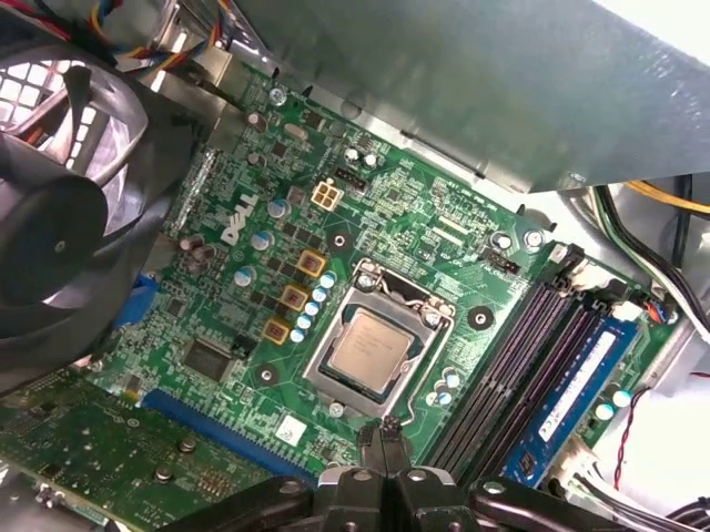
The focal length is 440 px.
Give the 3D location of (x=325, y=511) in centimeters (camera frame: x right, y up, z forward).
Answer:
(-0.6, -5.2, 9.5)

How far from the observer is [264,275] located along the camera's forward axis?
0.210 meters

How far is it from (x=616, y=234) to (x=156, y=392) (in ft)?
0.746

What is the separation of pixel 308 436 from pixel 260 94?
165mm

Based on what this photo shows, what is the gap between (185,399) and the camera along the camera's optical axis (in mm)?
219

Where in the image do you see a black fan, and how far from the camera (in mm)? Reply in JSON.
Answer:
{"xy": [67, 211], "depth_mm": 108}

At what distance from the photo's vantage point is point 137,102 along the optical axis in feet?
0.402

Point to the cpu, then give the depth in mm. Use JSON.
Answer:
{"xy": [372, 346], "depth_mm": 205}

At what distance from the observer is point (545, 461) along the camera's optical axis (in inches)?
7.16

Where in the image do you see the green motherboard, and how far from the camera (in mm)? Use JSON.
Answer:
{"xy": [388, 211], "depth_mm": 202}

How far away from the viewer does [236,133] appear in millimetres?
195

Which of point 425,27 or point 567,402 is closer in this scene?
point 425,27

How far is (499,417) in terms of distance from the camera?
209 millimetres

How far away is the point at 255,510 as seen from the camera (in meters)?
0.088

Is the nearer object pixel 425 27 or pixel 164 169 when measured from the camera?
pixel 425 27

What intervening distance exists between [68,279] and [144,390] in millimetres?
115

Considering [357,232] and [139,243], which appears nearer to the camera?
[139,243]

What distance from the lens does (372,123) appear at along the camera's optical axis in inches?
8.09

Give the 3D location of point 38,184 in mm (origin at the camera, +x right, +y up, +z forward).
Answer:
(-72, 20, 99)

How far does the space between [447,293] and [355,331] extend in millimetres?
47
